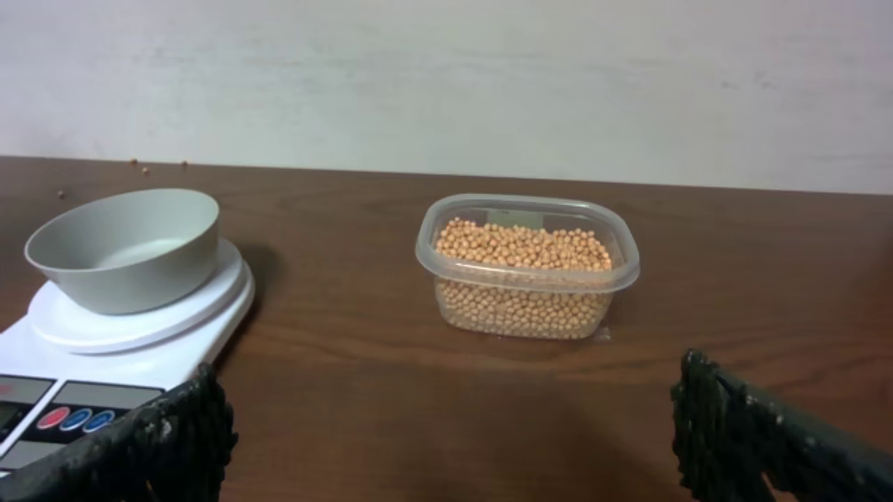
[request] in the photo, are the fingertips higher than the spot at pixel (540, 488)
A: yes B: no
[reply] A
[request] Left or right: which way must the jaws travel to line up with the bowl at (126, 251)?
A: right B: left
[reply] B
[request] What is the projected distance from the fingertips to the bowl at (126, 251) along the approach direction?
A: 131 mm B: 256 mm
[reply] B
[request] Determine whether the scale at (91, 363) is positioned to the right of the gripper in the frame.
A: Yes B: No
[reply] B
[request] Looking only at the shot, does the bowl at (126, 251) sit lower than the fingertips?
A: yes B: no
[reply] B
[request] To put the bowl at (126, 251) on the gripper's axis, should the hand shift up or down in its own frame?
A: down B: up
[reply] A
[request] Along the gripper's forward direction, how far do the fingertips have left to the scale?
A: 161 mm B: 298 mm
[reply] A
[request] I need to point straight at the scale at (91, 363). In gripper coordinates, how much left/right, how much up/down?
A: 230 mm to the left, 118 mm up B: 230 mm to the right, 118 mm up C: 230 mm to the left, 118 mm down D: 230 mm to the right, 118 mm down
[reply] C
